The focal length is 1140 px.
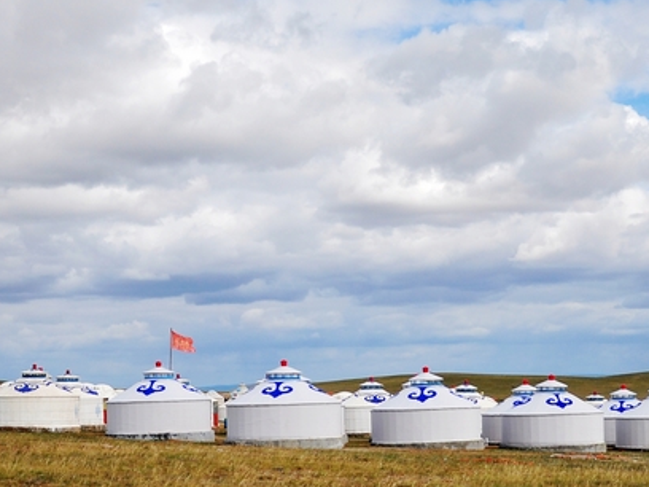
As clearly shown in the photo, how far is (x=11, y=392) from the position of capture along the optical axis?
251ft

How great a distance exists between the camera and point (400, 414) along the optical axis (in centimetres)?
6219

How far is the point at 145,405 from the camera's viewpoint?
205ft

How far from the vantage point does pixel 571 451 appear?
203 ft

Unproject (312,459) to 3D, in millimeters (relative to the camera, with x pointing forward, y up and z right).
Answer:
(42448, -8078, -431)

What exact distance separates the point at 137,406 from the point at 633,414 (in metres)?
29.0

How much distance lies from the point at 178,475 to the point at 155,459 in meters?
4.82

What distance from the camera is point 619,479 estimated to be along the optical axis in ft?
123

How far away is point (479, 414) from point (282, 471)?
1082 inches

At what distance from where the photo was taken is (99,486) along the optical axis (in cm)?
3140

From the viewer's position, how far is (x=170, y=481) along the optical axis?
108 feet

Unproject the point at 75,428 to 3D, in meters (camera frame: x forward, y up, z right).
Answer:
(76.91, -12.43, -16.50)

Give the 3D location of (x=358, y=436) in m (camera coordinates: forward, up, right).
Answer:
(74.91, -12.80, 2.28)

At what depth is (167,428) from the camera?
205 ft

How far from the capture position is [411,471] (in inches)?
1549

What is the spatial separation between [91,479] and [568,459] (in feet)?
87.8
